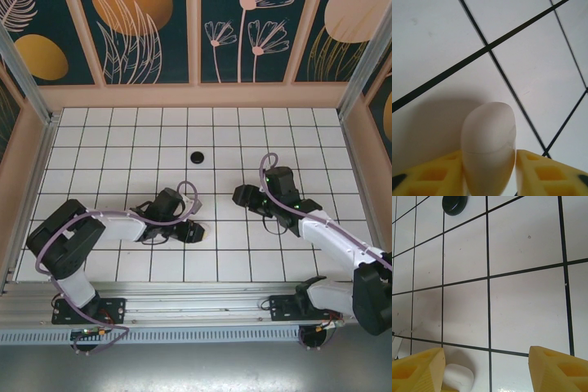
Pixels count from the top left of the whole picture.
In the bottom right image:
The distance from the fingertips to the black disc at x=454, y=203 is 25.5cm.
